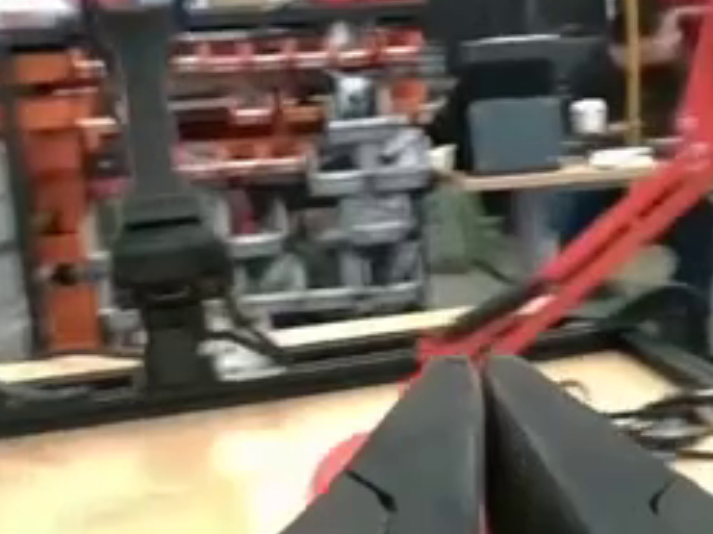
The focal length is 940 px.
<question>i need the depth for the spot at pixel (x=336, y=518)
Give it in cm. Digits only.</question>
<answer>6.7</answer>
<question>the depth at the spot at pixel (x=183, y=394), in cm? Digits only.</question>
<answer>71.0</answer>
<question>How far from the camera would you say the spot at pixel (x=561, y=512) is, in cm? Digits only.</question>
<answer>7.1</answer>
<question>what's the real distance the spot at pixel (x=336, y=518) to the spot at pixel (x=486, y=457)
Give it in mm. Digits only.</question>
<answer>23</answer>
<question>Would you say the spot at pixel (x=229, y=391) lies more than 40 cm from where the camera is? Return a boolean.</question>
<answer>true</answer>
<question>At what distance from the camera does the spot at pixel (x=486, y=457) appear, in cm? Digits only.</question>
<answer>8.6</answer>
